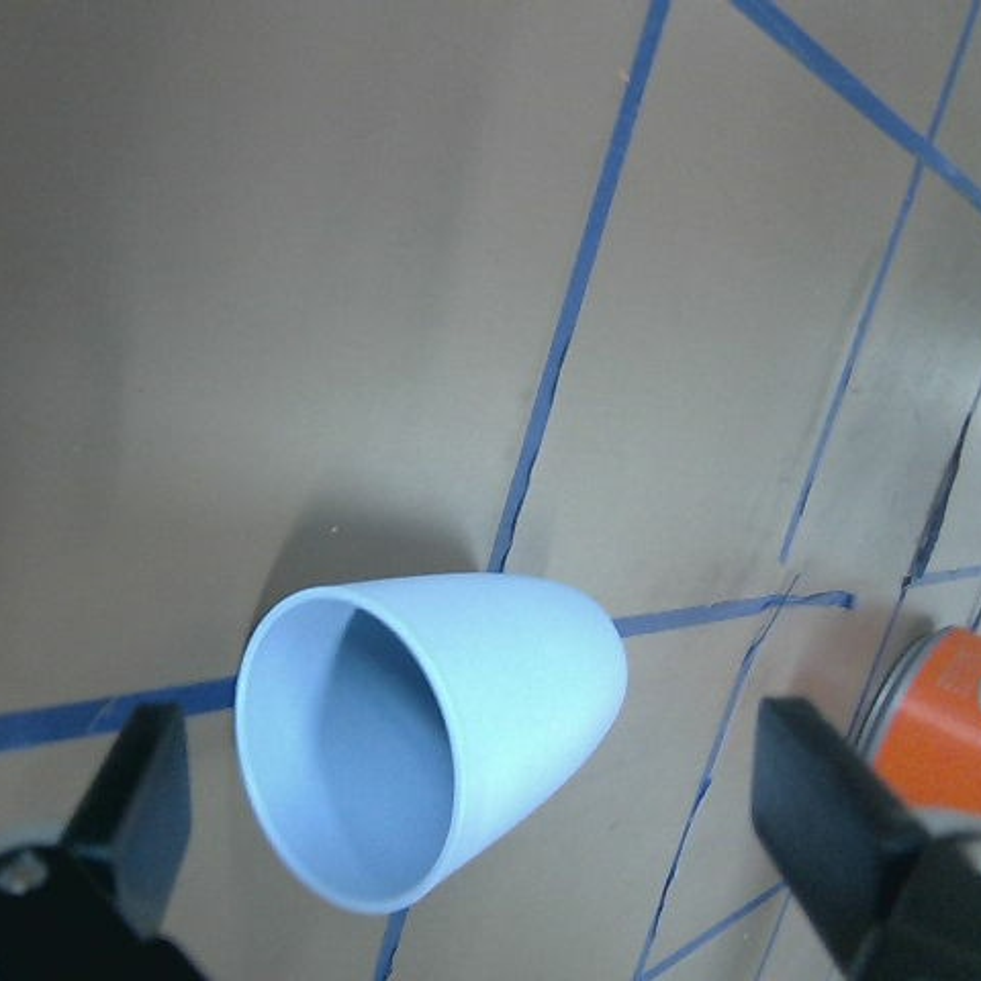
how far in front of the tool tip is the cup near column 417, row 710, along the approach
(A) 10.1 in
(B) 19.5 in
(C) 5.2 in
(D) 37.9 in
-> C
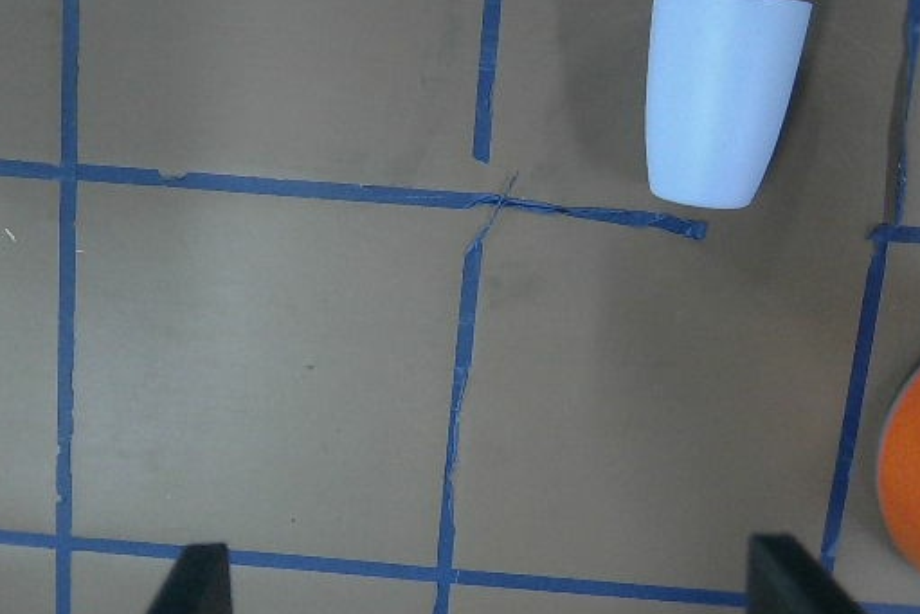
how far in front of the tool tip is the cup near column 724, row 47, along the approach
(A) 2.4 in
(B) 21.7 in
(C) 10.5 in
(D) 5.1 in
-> C
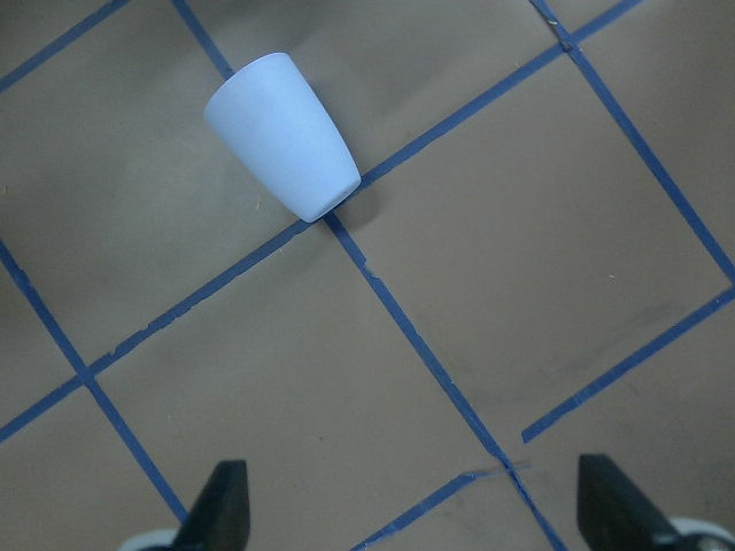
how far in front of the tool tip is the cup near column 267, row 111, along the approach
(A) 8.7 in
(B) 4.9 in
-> A
